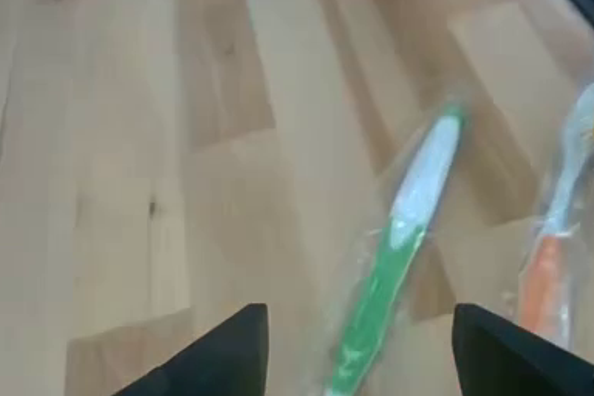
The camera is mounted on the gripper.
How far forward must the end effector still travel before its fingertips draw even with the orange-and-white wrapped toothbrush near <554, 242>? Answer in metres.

~0.060 metres

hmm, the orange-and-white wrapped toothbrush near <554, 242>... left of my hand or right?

right

